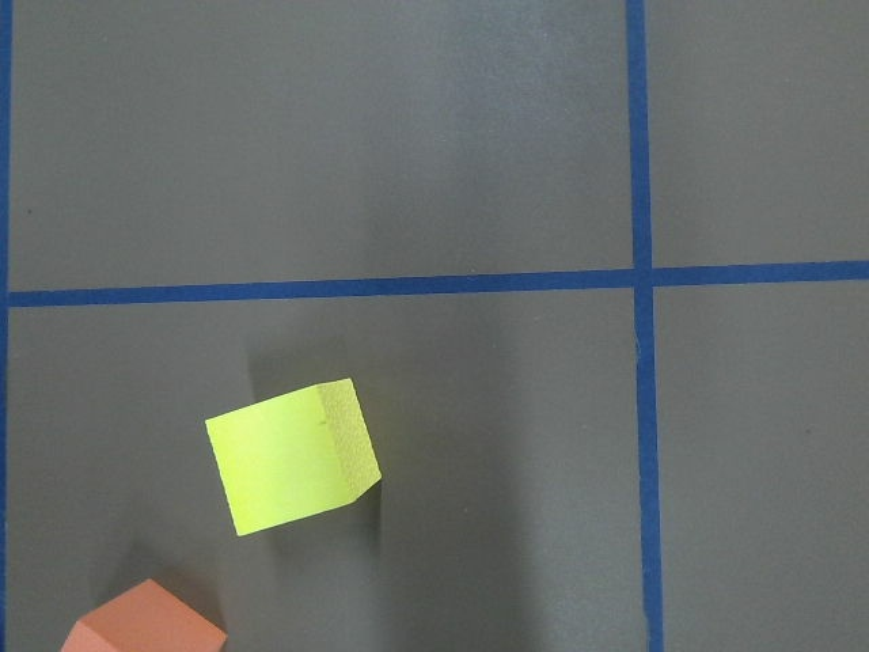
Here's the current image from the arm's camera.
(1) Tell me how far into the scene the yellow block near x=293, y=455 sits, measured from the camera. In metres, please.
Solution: 0.304 m.
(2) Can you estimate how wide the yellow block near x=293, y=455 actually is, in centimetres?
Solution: 8.3 cm.
